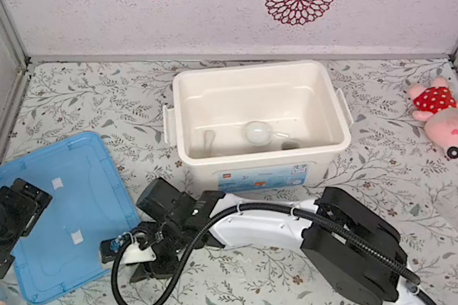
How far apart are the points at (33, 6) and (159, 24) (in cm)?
31.4
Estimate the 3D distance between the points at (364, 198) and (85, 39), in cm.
80.7
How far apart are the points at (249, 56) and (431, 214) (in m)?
0.591
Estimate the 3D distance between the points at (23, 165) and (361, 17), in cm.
89.6
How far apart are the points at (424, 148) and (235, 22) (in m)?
0.554
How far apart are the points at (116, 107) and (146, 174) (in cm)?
21.4
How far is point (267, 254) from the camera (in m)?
0.900
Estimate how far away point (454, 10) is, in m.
1.179
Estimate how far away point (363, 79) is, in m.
1.203
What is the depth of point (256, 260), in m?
0.895
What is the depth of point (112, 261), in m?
0.738
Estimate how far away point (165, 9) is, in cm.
116.8
